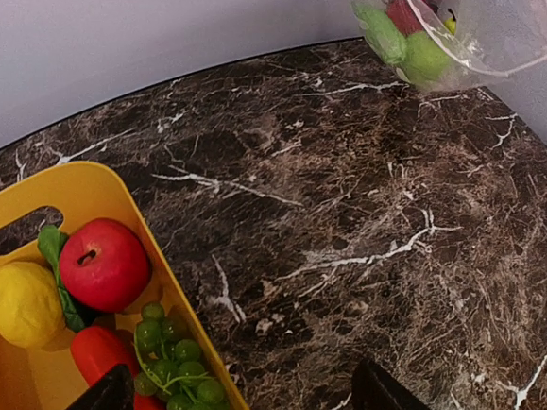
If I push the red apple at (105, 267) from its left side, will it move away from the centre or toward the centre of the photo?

toward the centre

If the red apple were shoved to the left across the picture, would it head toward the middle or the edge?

the edge

